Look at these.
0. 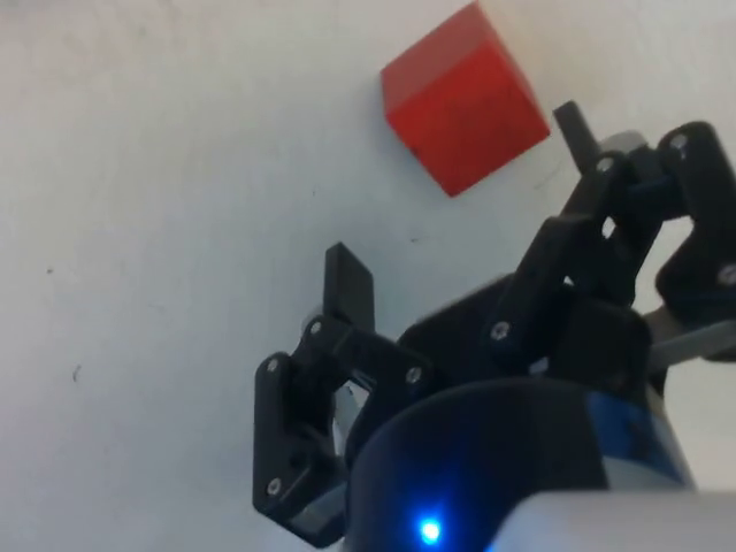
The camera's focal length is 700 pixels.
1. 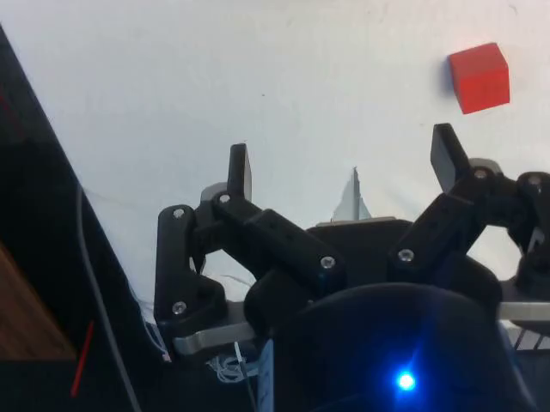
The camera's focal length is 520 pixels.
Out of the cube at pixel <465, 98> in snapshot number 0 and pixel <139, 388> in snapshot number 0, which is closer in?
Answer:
The cube at pixel <465, 98> in snapshot number 0.
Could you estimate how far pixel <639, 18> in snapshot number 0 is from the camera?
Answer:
About 30.2 centimeters.
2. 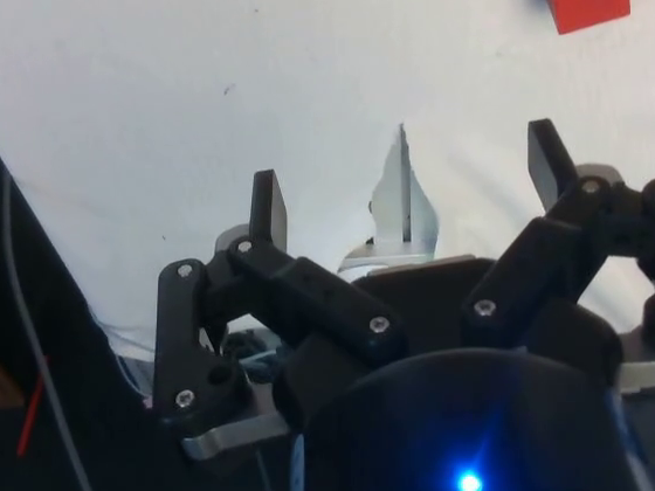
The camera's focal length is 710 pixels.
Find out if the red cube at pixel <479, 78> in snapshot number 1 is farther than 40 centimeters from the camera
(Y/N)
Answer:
Y.
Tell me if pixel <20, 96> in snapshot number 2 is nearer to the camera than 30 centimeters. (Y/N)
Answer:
N.
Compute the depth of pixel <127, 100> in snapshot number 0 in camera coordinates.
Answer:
About 32.1 centimeters.
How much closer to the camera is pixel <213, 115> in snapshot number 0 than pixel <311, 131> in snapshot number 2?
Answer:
31.8 centimeters.
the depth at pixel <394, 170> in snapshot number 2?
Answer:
About 67.9 centimeters.
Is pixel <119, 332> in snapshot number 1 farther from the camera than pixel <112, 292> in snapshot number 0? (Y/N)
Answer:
Y.
